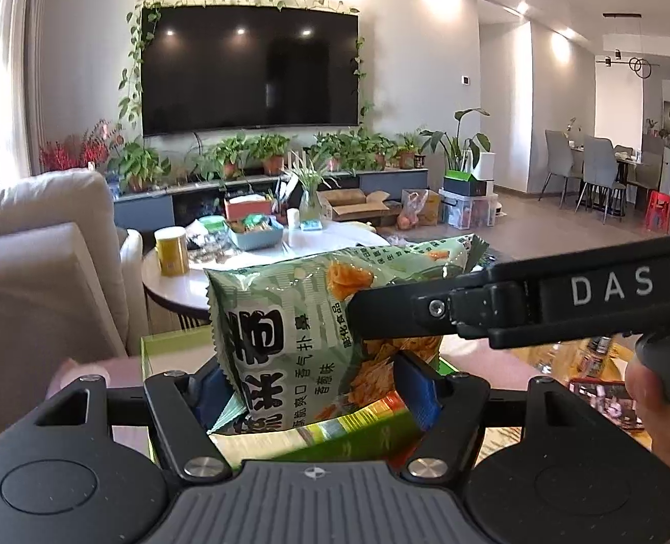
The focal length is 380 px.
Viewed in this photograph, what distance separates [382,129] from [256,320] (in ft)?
10.088

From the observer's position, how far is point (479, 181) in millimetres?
2784

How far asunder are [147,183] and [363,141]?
5.138 feet

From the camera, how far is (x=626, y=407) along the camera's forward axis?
0.419 m

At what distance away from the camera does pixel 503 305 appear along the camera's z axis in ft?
0.290

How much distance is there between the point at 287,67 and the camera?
2396 mm

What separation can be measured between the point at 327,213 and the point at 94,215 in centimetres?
192.9

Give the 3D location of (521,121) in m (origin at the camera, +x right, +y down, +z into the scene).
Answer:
(2.154, -1.697, 3.758)

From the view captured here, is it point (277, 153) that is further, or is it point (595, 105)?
point (595, 105)

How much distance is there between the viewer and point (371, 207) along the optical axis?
2.528m

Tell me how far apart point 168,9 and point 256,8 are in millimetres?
607

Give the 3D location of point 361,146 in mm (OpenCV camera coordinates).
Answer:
(199, -928, 2738)

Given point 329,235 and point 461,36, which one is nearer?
point 329,235

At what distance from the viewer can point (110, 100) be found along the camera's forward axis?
1.952m

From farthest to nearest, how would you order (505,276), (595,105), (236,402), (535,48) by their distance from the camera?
1. (595,105)
2. (535,48)
3. (236,402)
4. (505,276)

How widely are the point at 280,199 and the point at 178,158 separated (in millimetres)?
1302

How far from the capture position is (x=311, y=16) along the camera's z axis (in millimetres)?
2306

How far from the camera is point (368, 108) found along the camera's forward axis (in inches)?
110.95

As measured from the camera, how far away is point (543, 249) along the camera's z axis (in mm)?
2599

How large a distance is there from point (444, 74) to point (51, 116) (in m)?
3.153

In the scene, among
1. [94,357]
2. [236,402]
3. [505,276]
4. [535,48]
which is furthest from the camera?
[535,48]

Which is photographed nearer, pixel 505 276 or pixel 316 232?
pixel 505 276

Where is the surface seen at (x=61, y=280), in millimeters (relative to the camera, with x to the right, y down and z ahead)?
(-370, 13, 423)
